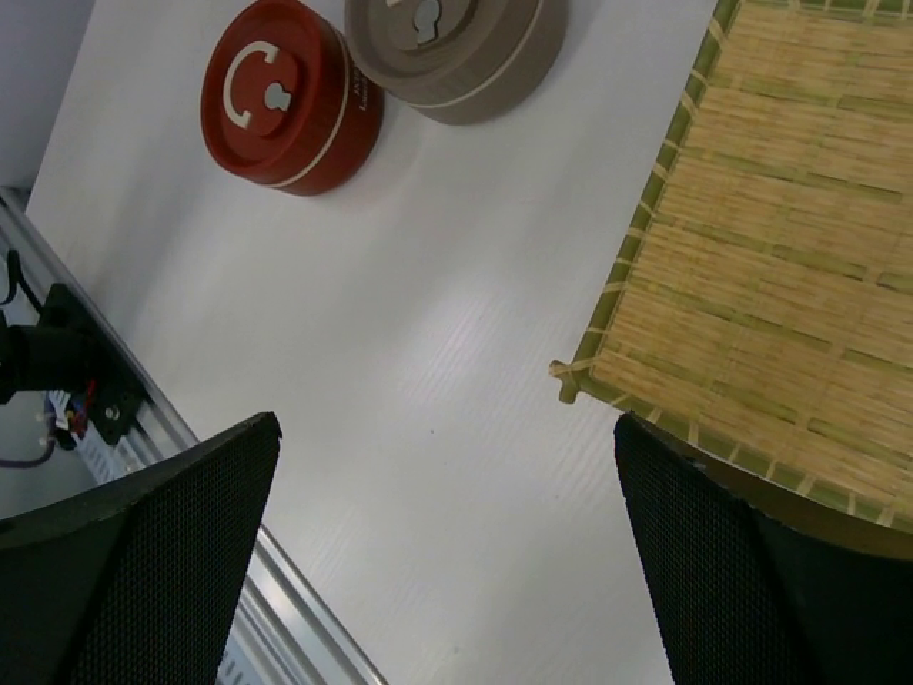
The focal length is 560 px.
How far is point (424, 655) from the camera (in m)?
0.35
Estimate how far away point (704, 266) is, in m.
0.27
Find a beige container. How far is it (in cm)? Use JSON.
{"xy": [464, 60], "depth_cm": 27.9}
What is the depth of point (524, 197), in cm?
32.7
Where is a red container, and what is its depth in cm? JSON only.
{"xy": [290, 113], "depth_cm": 34.5}
